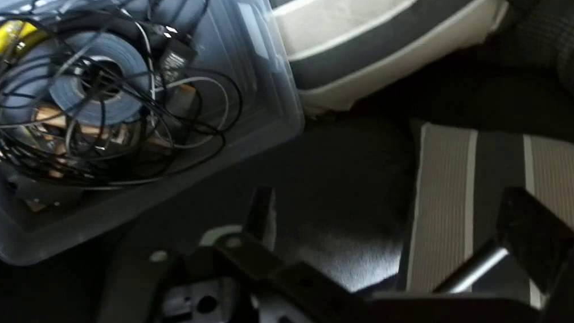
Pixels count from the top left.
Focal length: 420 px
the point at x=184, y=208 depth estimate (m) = 0.698
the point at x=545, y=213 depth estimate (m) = 0.128
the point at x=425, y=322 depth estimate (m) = 0.087
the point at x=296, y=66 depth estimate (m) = 0.765
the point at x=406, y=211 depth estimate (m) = 0.702
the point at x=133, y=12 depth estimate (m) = 0.732
